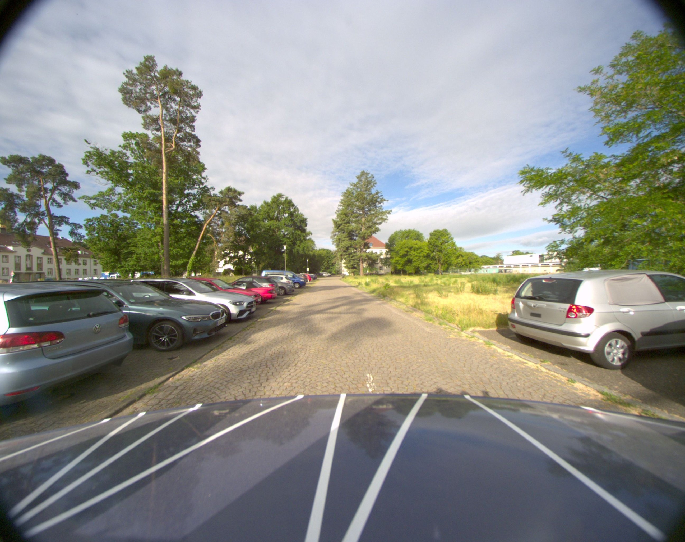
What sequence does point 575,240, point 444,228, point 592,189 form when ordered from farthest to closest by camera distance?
point 444,228 > point 575,240 > point 592,189

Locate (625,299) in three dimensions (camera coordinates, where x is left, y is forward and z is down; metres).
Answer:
(-4.37, 3.73, 0.41)

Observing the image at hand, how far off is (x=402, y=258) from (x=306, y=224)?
32.0 meters

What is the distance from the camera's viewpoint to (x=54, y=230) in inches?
1574

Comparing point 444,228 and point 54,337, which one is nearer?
point 54,337

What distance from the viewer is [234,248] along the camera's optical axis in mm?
56443

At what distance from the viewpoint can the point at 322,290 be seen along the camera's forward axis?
21902 millimetres

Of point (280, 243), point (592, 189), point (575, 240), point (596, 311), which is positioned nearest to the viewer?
point (596, 311)

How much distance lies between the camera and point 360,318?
28.1ft

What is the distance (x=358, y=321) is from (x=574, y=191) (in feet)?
24.3

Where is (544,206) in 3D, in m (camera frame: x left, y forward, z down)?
(-6.12, 7.34, -2.05)

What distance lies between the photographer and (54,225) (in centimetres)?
4002

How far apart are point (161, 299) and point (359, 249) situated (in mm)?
66254

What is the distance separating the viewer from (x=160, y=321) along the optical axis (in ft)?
16.0

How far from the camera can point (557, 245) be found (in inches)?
320

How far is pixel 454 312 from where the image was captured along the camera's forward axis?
27.4 ft

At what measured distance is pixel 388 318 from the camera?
342 inches

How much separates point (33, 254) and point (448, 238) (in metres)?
128

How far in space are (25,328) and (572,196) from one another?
1201 cm

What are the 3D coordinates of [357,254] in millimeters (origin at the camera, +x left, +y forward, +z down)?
(-3997, 68025, -5500)

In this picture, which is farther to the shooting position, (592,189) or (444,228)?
(444,228)

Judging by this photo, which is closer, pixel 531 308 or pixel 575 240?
pixel 531 308

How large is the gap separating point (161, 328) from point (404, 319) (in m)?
6.91
